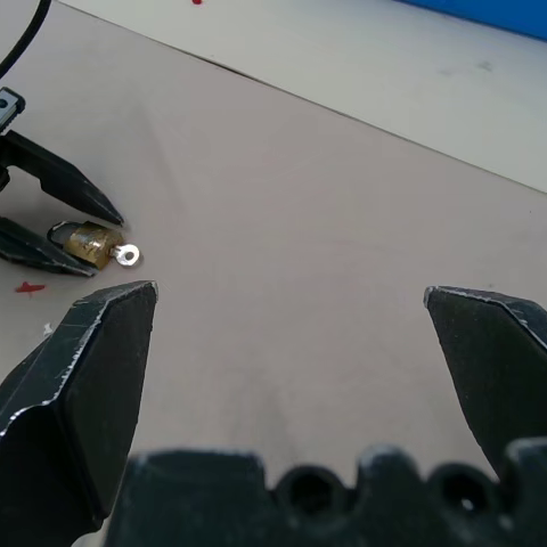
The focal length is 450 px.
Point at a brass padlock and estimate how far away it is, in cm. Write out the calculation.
Pixel: (95, 244)
Edges: (85, 261), (103, 227)
Span in the image = √((103 - 85)² + (261 - 227)²) = 38 px
Physical span ≈ 2.0 cm
Depth = focal length · physical span / span in the image = 450 · 2.0 / 38 = 23.7 cm
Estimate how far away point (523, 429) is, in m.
0.070
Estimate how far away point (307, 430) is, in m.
0.175
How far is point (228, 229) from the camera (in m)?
0.239
